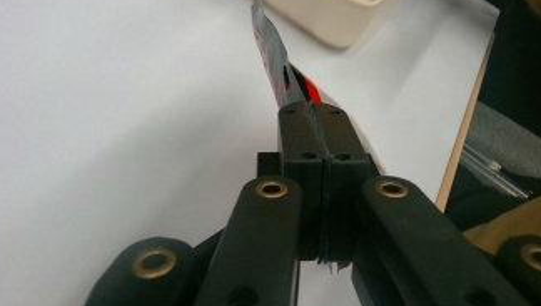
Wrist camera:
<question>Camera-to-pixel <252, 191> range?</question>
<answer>~3.1 inches.</answer>
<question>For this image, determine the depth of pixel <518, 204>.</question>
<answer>~13.5 inches.</answer>
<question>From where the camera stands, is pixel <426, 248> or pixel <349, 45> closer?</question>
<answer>Pixel <426, 248>.</answer>
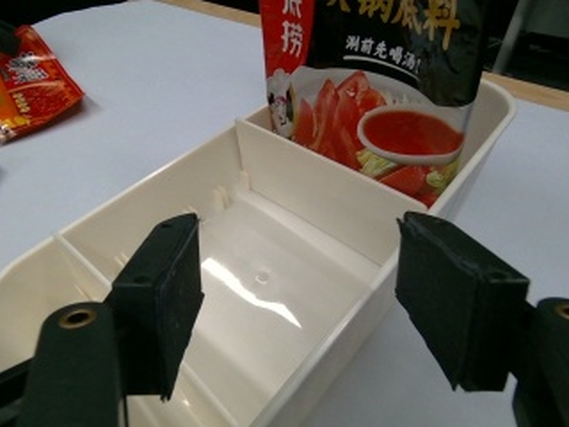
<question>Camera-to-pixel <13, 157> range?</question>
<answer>~12.5 inches.</answer>
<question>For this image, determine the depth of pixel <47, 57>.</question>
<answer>~16.5 inches.</answer>
